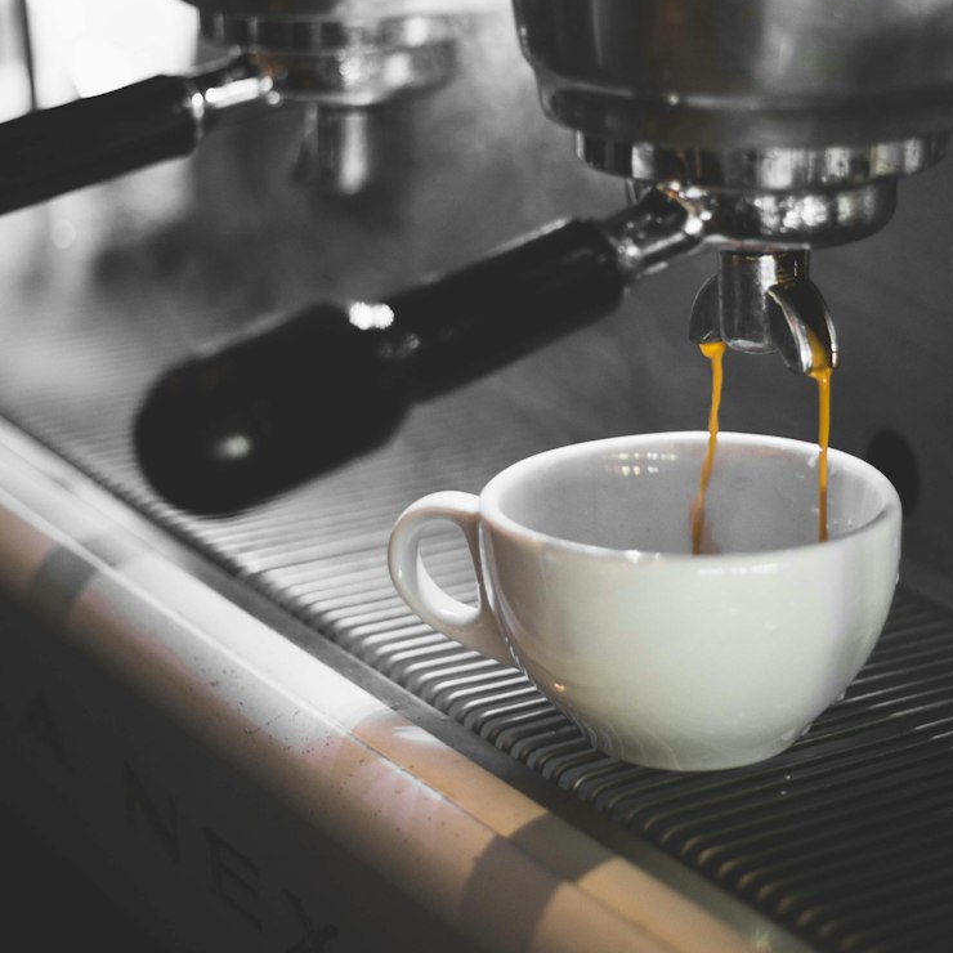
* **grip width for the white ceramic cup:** 7cm
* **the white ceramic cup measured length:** 11cm
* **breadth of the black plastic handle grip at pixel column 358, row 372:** 3cm
